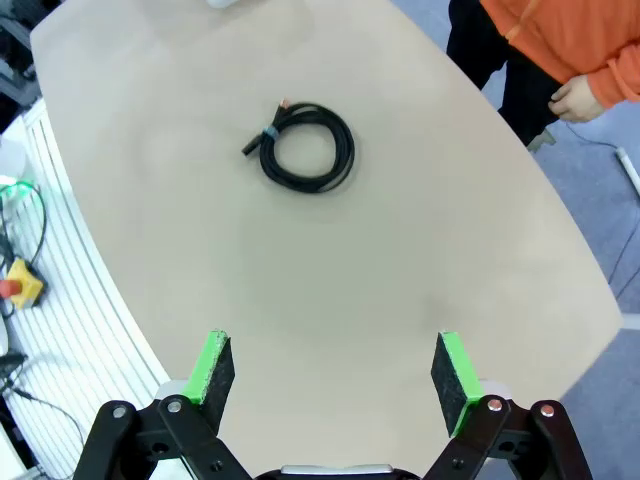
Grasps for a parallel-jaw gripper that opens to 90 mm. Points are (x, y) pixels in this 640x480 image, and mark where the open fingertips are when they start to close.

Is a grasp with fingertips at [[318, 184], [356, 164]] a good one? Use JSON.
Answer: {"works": false, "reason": "finger_hits_object"}

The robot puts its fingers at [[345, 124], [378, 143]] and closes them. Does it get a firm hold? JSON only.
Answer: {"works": false, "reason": "finger_hits_object"}

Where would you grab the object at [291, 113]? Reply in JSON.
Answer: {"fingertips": [[246, 133], [297, 139]]}

